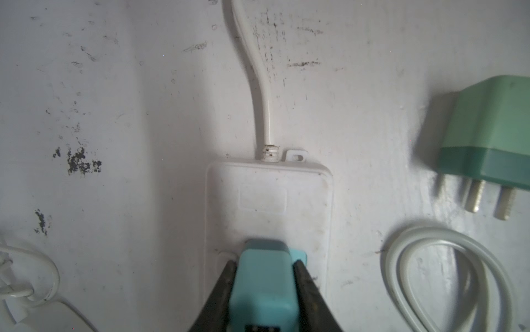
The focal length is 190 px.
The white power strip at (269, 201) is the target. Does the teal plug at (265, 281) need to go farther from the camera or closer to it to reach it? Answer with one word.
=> farther
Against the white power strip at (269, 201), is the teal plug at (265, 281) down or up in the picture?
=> down
